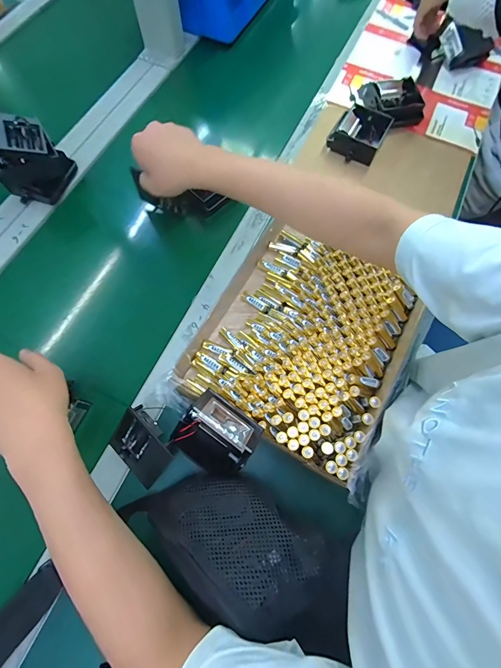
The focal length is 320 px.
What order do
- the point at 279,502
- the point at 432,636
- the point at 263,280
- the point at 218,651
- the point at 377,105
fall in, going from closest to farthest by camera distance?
the point at 432,636, the point at 218,651, the point at 279,502, the point at 263,280, the point at 377,105

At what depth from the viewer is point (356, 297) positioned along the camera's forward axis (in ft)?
1.521

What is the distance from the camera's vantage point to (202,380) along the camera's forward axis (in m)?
0.439

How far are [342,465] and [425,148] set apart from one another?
2.008 ft

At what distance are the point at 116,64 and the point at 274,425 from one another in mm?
1218

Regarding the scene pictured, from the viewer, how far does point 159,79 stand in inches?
26.86

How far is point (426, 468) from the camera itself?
0.263 m

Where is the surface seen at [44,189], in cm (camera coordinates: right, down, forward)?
(-34.0, -23.9, 52.3)

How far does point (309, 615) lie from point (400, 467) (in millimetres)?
165

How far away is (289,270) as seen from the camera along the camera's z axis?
1.632 feet

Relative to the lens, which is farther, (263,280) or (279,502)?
(263,280)

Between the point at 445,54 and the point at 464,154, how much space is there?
29.5cm

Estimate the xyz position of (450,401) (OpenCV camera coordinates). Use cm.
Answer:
(17.6, 5.9, 27.7)

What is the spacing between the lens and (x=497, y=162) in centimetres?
73.2

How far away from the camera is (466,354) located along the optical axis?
32.8 cm

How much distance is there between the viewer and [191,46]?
0.715 metres

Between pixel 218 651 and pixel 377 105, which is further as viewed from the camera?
pixel 377 105

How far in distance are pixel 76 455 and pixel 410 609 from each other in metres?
0.309

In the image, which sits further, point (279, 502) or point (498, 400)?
point (279, 502)

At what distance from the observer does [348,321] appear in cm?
45.2

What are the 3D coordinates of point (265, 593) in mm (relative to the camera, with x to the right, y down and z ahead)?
(14, 250, 305)

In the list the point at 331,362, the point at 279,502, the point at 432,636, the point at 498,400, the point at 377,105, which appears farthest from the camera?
the point at 377,105

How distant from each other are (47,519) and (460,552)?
0.338 meters
